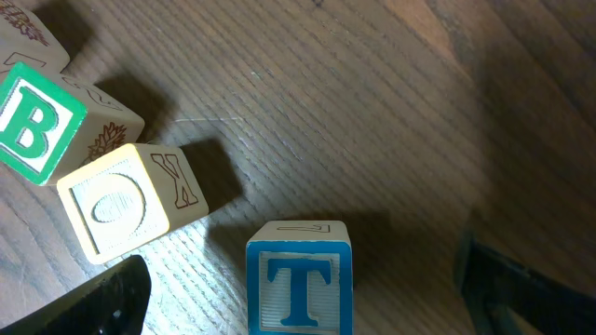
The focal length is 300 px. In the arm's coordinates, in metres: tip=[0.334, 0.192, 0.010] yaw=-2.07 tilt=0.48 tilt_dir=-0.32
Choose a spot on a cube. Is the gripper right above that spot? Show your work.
Cube: pixel (299, 250)
Where the gripper would land: (294, 276)
Offset right in the picture ≈ 0.002 m
Offset up in the picture ≈ 0.010 m
Picture right, in the arm's axes = (cos(yaw), sin(yaw)) = (cos(-2.07), sin(-2.07)) = (-0.479, -0.878)
Picture up, in the arm's axes = (-sin(yaw), cos(yaw)) = (0.878, -0.479)
Move = offset right × picture right + offset up × picture up = 0.002 × (-0.479, -0.878) + 0.010 × (0.878, -0.479) = (0.008, -0.007) m
New position = tip + move = (0.334, 0.192) + (0.008, -0.007) = (0.342, 0.185) m
Distance to move = √(0.008² + (-0.007)²) = 0.011 m
Lined up (within 0.02 m)? 0.011 < 0.02, so yes
